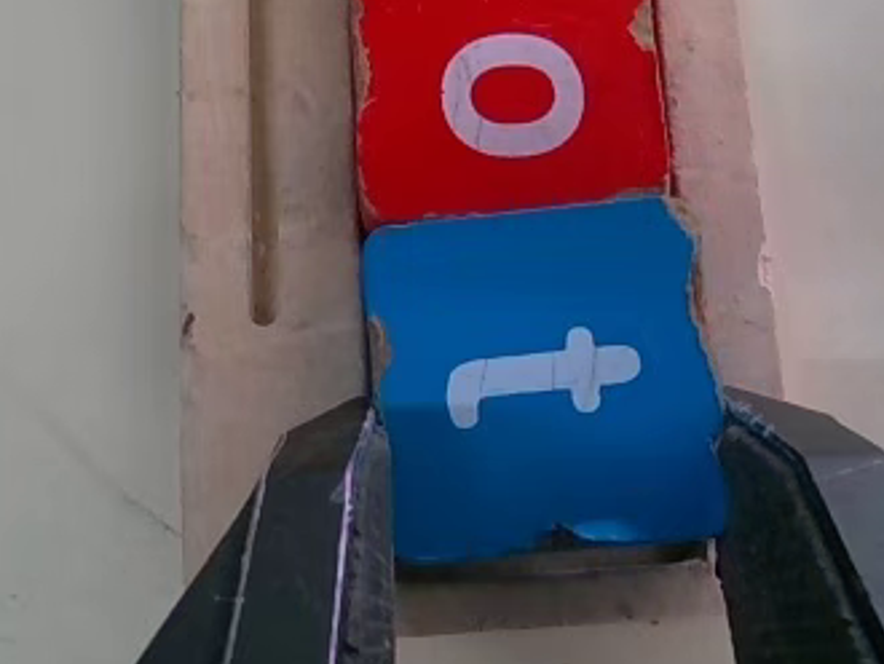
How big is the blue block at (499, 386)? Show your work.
Actual span ≈ 2.9 cm
Edges: (378, 399), (708, 364)
Apparent span = √((708 - 378)² + (399 - 364)²) = 332 px
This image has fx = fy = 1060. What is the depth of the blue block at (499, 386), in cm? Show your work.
Depth = focal length · actual span / apparent span = 1060 · 2.9 / 332 = 9.3 cm
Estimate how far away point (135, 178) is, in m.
0.113
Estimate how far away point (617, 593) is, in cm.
10.1
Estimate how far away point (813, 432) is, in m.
0.085
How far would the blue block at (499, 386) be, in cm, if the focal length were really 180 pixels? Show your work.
Depth = focal length · actual span / apparent span = 180 · 2.9 / 332 = 1.6 cm
